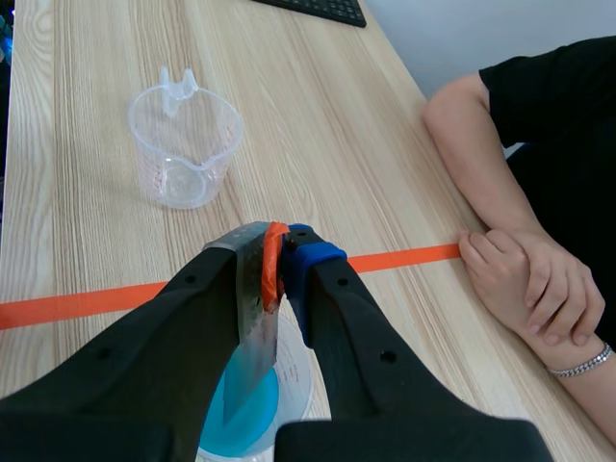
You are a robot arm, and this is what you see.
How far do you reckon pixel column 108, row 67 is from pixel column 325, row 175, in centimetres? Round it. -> 28 centimetres.
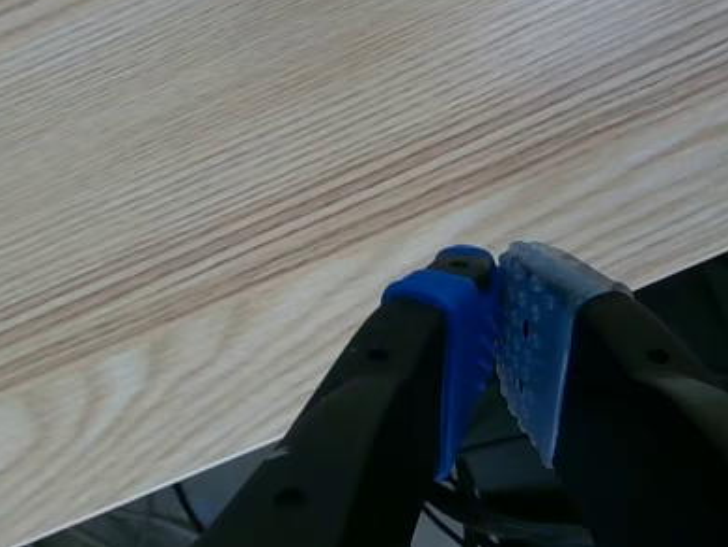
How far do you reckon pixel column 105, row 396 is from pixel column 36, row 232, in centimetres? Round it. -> 5 centimetres.
